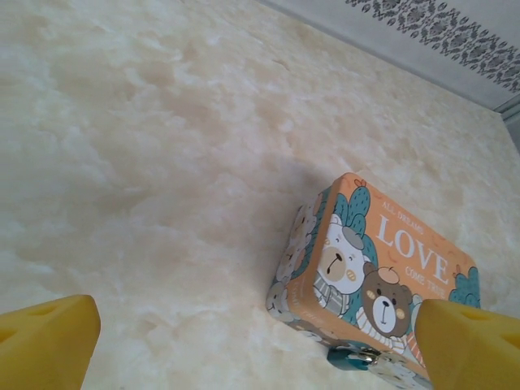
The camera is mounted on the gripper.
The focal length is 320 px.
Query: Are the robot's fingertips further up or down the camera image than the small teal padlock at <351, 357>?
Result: Up.
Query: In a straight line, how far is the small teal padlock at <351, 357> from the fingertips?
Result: About 8.2 inches.
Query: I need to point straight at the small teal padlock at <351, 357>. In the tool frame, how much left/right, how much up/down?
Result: Right 3.1 inches, down 6.3 inches.
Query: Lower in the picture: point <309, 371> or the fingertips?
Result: Point <309, 371>.
